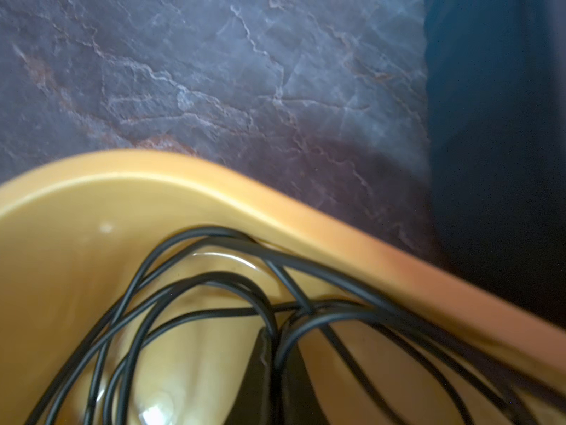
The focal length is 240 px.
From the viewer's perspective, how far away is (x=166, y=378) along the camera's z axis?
0.313 ft

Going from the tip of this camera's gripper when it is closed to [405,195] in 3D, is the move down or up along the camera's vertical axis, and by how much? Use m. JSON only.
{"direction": "up", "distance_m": 0.055}

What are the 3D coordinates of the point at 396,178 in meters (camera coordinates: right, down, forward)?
(0.053, -0.015, 0.114)

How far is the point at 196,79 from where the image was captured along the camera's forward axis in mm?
120

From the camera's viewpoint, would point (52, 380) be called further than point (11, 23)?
No

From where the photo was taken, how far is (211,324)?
9.9 centimetres

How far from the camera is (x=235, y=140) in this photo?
116 millimetres

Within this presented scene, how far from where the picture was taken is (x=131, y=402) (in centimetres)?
9.4

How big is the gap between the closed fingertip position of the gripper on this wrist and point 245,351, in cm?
1.1

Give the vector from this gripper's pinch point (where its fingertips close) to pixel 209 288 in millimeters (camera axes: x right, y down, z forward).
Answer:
(-25, -18, 4)

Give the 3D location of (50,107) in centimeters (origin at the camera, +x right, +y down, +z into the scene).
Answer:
(-12.2, -5.1, 11.7)

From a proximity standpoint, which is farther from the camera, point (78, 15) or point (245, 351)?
point (78, 15)

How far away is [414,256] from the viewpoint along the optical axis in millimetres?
109

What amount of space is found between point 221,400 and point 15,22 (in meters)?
0.21

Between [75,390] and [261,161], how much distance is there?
0.12m

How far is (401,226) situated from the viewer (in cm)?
11.0

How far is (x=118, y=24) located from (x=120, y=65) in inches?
0.96

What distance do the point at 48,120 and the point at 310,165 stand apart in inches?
5.33

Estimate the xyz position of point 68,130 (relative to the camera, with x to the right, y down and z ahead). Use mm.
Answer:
(-110, -39, 115)

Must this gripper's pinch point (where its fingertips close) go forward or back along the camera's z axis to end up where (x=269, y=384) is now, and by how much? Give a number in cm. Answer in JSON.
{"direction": "back", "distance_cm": 2.9}

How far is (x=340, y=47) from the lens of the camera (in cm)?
12.4

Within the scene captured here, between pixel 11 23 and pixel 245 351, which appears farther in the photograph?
pixel 11 23

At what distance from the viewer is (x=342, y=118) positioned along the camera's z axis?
11.8cm

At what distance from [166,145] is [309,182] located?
72mm

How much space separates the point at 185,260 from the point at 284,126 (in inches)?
2.92
